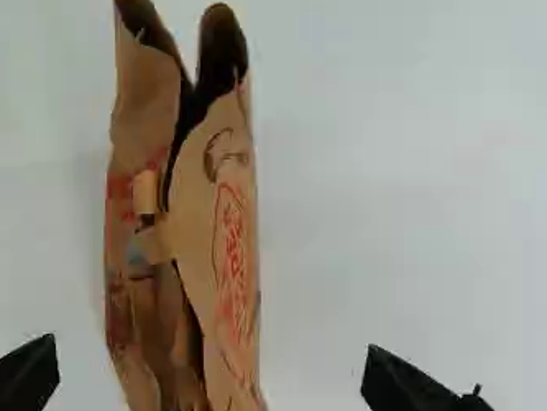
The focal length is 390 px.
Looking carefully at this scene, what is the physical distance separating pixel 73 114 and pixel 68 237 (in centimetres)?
15.3

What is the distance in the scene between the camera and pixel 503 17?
2.237 feet

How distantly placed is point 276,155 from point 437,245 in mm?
280

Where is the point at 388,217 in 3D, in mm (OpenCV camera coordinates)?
(163, 22, 606)

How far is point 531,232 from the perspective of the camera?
681mm

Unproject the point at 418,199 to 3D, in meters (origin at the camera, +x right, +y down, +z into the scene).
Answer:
(0.207, -0.004, 0.622)

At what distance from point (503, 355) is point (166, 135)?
685 mm

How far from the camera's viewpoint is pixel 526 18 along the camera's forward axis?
0.695 metres

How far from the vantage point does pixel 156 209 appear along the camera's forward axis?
7.24 inches

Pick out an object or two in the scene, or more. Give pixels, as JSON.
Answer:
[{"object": "bag", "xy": [189, 270]}]

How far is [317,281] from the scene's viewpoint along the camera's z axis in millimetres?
567

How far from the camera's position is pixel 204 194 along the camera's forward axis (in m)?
0.231

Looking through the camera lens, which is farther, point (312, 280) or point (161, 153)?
point (312, 280)

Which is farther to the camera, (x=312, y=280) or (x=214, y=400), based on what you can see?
(x=312, y=280)

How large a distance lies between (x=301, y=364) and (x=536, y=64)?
57.5 cm

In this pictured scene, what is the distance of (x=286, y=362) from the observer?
0.544 m

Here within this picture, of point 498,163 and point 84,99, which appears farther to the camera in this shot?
point 498,163

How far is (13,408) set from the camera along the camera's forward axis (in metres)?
0.120
